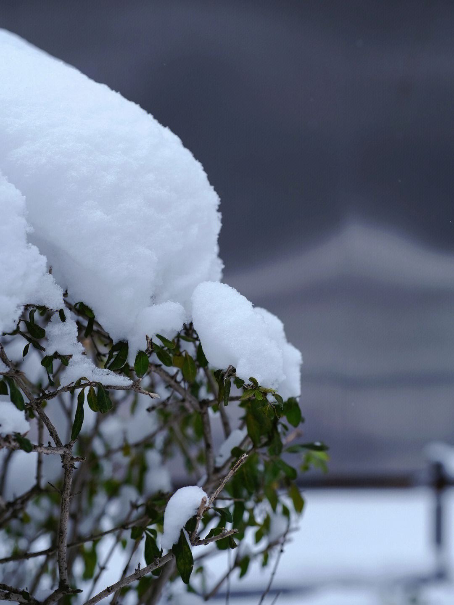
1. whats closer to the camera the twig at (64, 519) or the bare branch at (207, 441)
Going with the twig.
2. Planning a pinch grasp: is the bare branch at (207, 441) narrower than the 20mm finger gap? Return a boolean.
True
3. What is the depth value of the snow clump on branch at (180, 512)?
Roughly 525mm from the viewpoint.
